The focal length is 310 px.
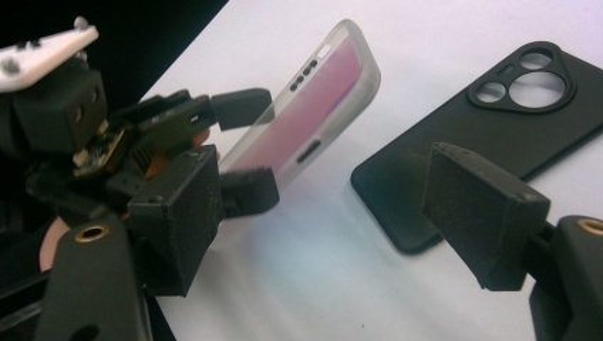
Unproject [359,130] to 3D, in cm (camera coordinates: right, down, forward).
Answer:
(4.9, -3.4, 26.0)

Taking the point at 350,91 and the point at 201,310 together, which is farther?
the point at 201,310

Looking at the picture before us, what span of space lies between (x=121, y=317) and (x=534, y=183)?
0.215 metres

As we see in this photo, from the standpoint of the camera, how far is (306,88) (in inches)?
6.94

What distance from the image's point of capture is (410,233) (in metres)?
0.194

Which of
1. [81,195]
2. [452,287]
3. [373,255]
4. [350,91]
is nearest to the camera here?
[350,91]

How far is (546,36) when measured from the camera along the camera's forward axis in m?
0.221

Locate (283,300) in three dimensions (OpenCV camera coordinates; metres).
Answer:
(-0.012, 0.094, 0.223)

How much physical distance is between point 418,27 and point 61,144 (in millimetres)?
286

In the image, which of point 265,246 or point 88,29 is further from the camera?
point 265,246

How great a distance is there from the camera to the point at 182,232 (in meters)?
0.075

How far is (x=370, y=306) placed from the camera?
0.637ft

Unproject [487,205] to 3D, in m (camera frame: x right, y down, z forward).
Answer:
(0.044, 0.008, 0.073)

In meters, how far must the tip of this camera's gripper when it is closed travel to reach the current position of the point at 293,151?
0.038

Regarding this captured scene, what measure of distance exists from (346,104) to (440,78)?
16.0cm

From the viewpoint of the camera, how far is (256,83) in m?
0.356

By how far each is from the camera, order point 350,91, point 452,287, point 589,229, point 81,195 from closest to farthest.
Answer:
point 589,229 → point 350,91 → point 81,195 → point 452,287

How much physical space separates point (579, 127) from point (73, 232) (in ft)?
0.790

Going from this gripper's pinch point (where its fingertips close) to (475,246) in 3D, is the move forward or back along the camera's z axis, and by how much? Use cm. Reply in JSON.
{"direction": "back", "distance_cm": 3.5}

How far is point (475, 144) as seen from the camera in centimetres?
20.0

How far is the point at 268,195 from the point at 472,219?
88mm

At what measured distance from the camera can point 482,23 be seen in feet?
0.824

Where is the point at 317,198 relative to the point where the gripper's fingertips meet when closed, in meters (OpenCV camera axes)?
(0.005, 0.016, 0.136)

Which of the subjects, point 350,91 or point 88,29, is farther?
point 88,29

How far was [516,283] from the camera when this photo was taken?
72 millimetres

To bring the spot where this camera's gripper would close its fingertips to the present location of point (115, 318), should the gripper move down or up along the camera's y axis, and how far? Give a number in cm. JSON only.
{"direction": "down", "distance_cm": 1.7}

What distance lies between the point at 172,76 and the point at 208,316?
353mm
